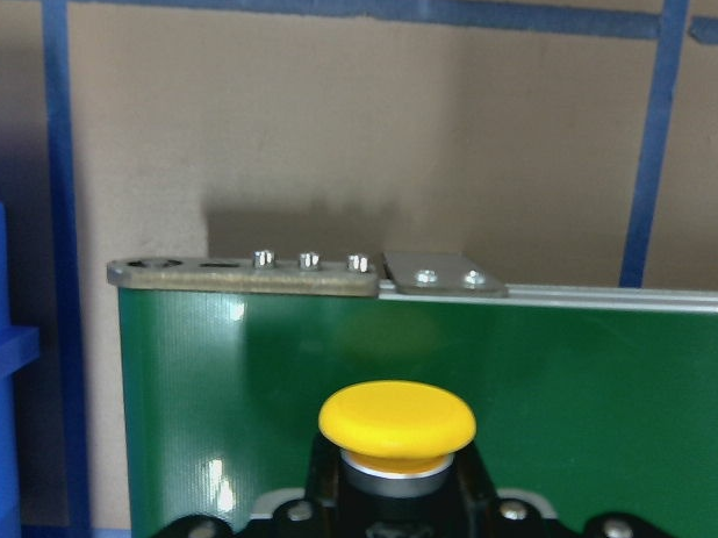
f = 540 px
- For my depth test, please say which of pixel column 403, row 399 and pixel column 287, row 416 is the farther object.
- Pixel column 287, row 416
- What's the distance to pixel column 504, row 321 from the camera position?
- 16.1 centimetres
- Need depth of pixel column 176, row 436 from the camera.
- 16.8 centimetres
